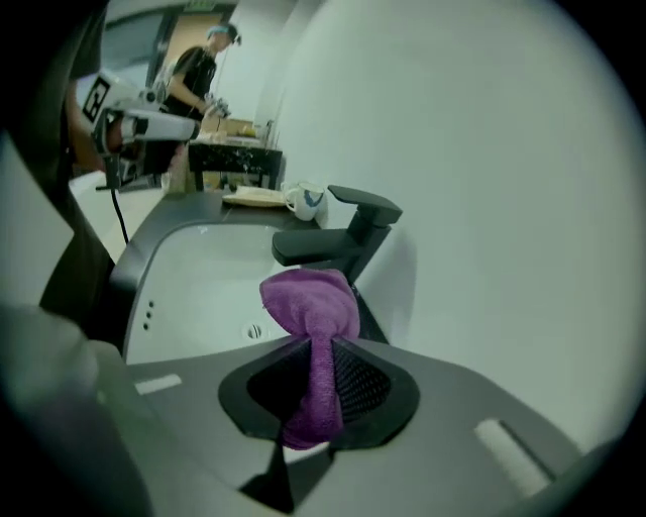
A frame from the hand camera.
Along the camera's viewing axis, pixel (396, 342) is 9 inches out.
The depth of the faucet at (337, 236) is 8 inches.
The range from the camera to pixel (298, 126) is 23 inches.
The picture puts pixel (349, 210) at a depth of 13 inches.
Straight-line distance, pixel (349, 210) to the faucet at (337, 236): 6 inches.
The distance separating pixel (298, 126) and pixel (226, 345) is roughly 34 inches.
